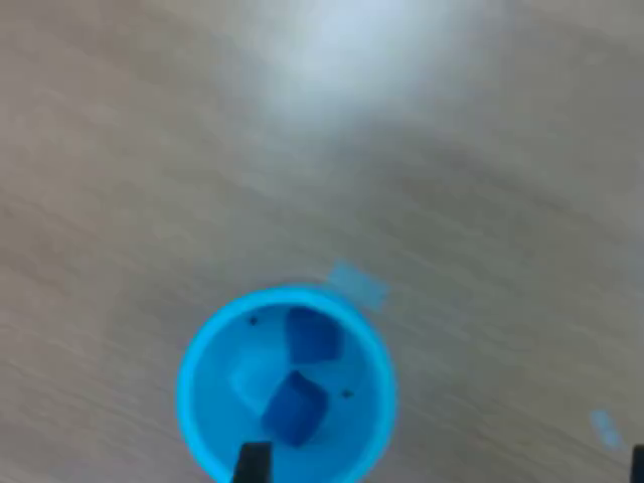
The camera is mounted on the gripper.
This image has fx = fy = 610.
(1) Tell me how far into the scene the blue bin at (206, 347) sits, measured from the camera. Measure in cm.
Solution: It's 28.1 cm away.
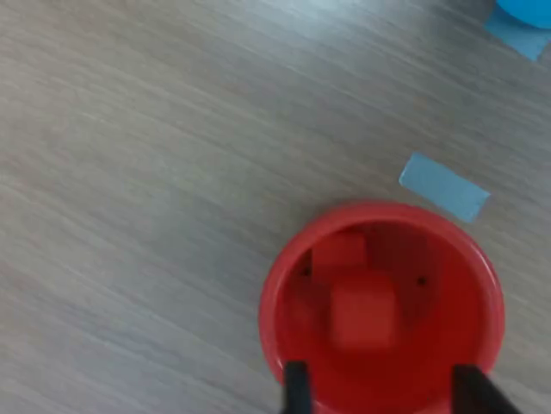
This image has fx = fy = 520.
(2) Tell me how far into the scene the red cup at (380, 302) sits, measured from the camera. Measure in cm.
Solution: It's 23.2 cm away.
